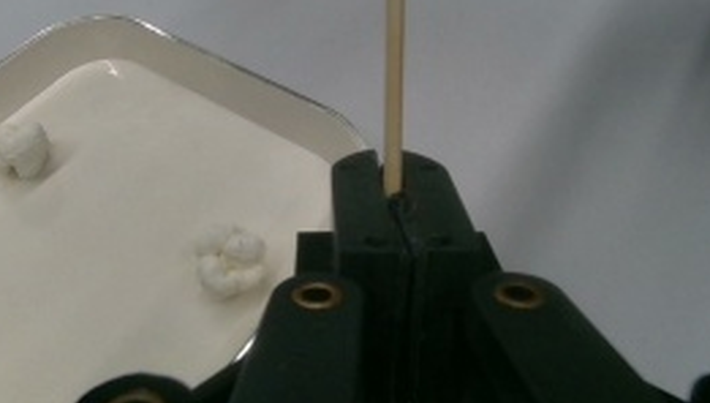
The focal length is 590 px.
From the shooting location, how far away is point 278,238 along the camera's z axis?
0.191 meters

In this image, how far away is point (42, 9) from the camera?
0.263m

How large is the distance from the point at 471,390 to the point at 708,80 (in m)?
0.208

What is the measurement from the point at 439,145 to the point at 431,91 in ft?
0.090

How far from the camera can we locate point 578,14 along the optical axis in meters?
0.255

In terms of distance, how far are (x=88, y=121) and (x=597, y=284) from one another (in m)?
0.187

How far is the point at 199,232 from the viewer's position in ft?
0.626

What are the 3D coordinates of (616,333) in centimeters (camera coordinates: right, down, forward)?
(7.4, 3.7, 17.5)

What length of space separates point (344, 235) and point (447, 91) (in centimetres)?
16.0

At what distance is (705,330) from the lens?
0.175 m

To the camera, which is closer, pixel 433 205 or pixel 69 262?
pixel 433 205

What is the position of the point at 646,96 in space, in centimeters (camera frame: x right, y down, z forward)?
(11.0, -4.0, 22.7)

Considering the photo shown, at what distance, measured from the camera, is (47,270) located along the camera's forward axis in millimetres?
184

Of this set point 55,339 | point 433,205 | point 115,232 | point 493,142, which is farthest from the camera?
point 493,142

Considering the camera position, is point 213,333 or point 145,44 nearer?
point 213,333

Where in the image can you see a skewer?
(395, 4)

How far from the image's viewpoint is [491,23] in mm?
253

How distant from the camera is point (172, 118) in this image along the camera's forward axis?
0.220 meters
